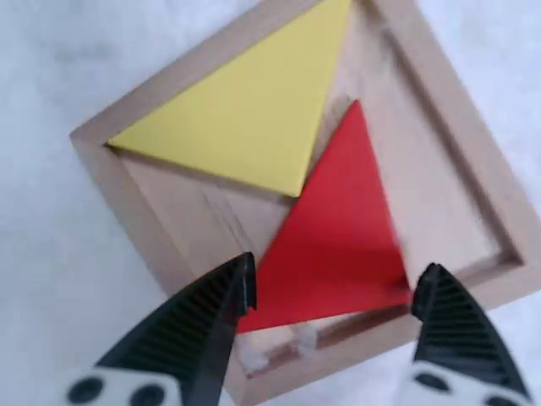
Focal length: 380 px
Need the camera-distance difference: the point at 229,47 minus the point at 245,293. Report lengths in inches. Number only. 1
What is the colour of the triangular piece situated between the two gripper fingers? Red
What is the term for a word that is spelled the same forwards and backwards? Such a word is called a palindrome.
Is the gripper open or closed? Open
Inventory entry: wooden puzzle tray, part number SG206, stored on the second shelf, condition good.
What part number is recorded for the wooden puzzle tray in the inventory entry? SG206
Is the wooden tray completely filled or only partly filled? Only partly filled
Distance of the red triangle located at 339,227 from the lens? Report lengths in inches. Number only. 6
